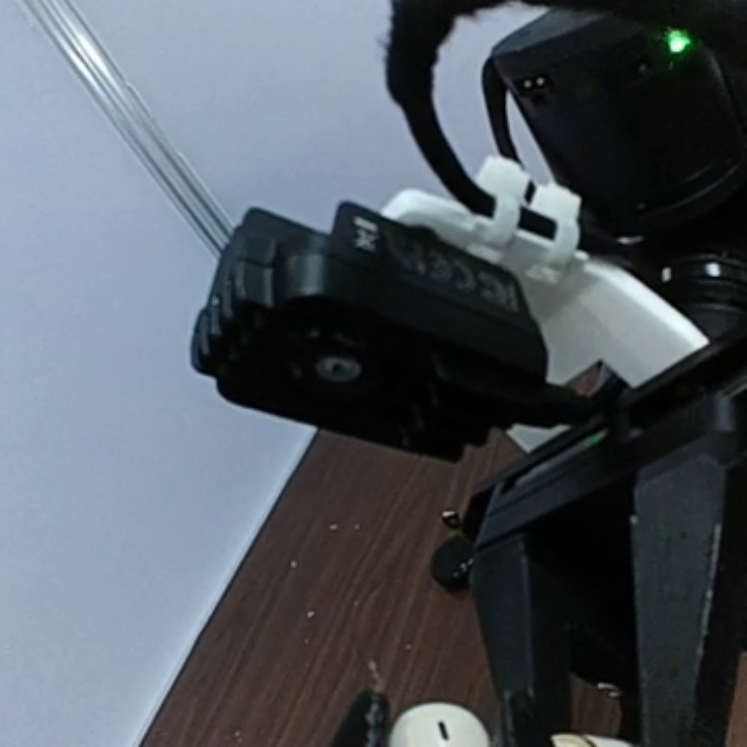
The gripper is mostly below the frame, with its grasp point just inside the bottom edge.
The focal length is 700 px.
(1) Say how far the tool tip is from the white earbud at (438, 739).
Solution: About 1.1 cm
